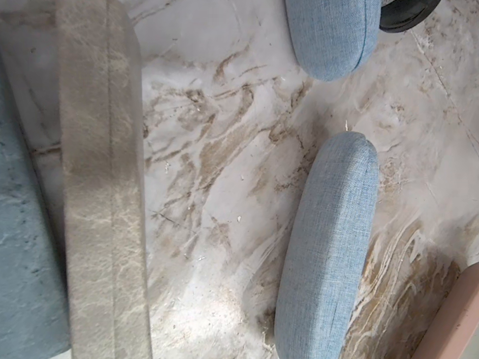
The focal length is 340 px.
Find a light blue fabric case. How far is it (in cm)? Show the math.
Position in the image: (325, 254)
Edges: (287, 247), (364, 265)
Size in the image = sqrt((364 - 287)^2 + (265 - 247)^2) = 79 px
Physical size ≈ 5.2 cm
Depth = focal length * physical size / size in the image = 340 * 5.2 / 79 = 22.4 cm
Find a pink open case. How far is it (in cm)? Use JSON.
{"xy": [455, 333], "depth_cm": 29.1}
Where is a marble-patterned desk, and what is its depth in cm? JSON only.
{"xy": [234, 132], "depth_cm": 22.8}
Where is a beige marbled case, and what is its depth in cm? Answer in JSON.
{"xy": [104, 191], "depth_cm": 13.7}
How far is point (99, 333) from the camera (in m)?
0.144
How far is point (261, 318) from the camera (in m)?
0.258
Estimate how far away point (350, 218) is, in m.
0.208
